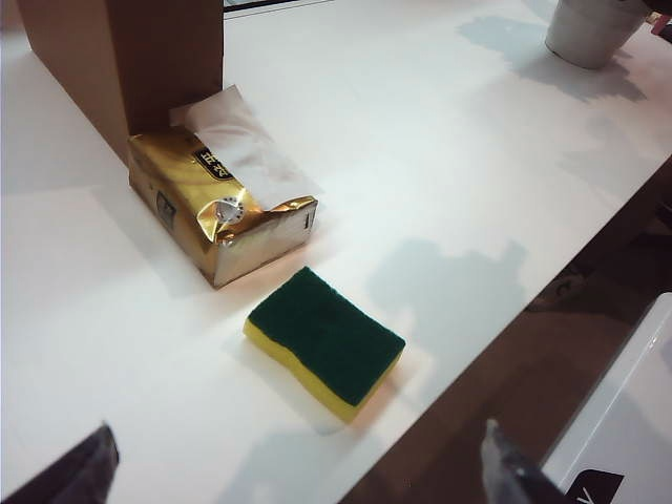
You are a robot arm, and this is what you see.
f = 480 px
Depth of the sponge at [327, 340] from the viewer?
A: 129 cm
B: 35 cm
C: 67 cm
D: 18 cm
Answer: B
How much depth separates the spot at [314, 377] from the white cup at [588, 32]?
A: 23 cm
B: 46 cm
C: 182 cm
D: 92 cm
Answer: B
Kindly provide the distance between the sponge at [327, 340] and the white cup at [588, 32].
A: 75 cm
B: 557 cm
C: 146 cm
D: 286 cm
Answer: A
Kindly provide the distance between the spot at [34, 382] and the spot at [428, 439].
A: 149 cm
B: 100 cm
Answer: B
Tell me which of the spot at [17, 400] and the spot at [408, 320] is more distant from the lens.
A: the spot at [408, 320]
B: the spot at [17, 400]
Answer: A
Who's closer to the camera, the spot at [337, 98] or the spot at [34, 382]?
A: the spot at [34, 382]
B: the spot at [337, 98]
Answer: A
